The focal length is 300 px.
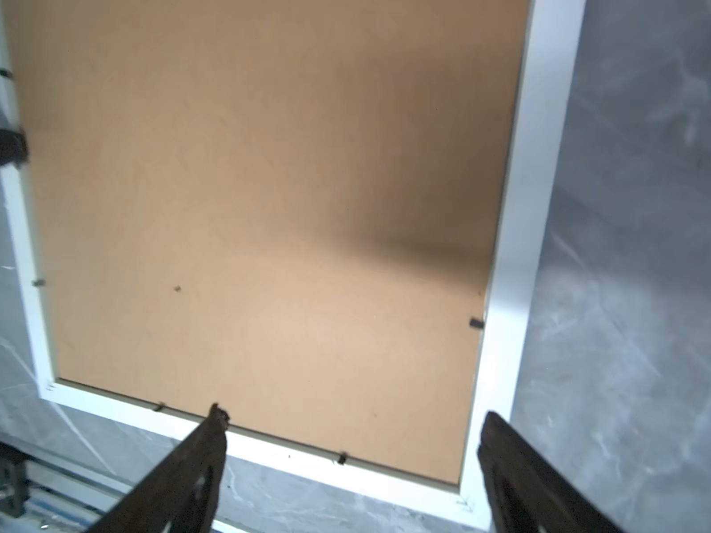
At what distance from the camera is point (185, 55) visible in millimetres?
158

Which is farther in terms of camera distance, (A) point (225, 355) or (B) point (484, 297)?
(A) point (225, 355)

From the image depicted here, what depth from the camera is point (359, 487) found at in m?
0.208

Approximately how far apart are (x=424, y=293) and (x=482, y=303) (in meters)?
0.032

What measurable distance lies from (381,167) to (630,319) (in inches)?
5.73

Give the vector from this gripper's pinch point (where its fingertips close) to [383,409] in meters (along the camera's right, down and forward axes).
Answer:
(0.020, 0.035, 0.091)

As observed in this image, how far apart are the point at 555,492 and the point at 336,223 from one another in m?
0.130

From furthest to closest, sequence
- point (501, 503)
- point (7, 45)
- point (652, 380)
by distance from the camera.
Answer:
point (7, 45)
point (652, 380)
point (501, 503)

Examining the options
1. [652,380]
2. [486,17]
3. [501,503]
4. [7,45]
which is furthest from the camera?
[7,45]

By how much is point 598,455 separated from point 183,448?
0.689 ft

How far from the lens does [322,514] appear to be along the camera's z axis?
22.6cm

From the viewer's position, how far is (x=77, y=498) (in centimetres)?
29.6

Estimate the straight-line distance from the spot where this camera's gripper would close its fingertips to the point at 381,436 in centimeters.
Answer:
11.4

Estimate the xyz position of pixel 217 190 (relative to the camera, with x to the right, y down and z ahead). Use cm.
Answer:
(-8.0, -4.2, 17.1)

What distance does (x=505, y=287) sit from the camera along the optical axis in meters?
0.158

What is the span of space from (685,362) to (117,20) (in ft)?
1.146

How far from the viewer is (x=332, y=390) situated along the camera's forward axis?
0.622 feet

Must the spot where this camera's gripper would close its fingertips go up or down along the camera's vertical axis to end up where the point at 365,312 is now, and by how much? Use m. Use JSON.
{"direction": "up", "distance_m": 0.024}

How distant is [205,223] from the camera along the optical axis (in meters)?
0.178

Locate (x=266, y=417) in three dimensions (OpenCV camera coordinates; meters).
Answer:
(-0.062, 0.099, 0.211)

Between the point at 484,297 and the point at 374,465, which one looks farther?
the point at 374,465

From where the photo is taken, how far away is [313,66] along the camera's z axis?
0.147 meters

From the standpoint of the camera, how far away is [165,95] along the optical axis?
6.50 inches

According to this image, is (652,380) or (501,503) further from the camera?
(652,380)

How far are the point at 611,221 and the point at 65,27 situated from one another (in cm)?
32.3

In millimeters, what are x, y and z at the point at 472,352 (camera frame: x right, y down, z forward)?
(66, 46, 172)

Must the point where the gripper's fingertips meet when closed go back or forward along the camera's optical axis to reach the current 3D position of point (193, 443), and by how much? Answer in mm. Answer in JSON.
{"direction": "back", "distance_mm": 19}
